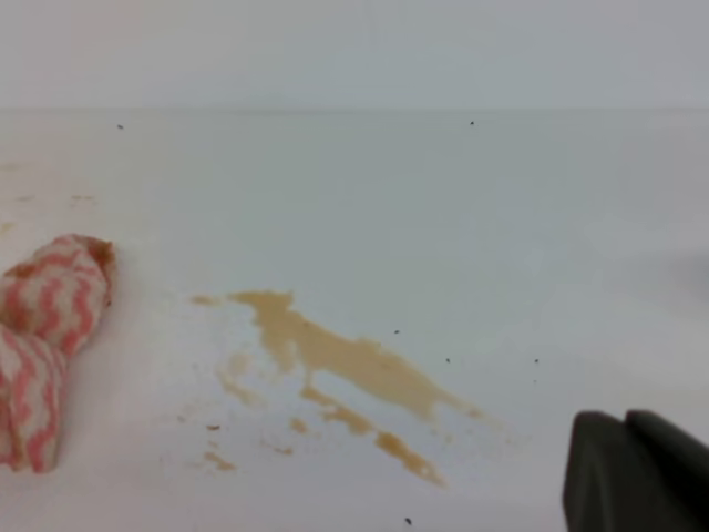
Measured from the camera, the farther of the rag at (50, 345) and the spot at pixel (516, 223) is the spot at pixel (516, 223).
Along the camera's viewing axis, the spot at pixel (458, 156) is 582 millimetres out.
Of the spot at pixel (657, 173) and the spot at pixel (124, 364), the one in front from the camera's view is the spot at pixel (124, 364).
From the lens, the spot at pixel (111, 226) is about 447 millimetres away.
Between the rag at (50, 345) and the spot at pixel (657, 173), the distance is 523 millimetres.
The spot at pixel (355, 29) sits 581 millimetres from the camera.
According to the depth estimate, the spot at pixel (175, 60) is 566 millimetres from the camera.
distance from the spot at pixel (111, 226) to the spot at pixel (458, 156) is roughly 295 millimetres
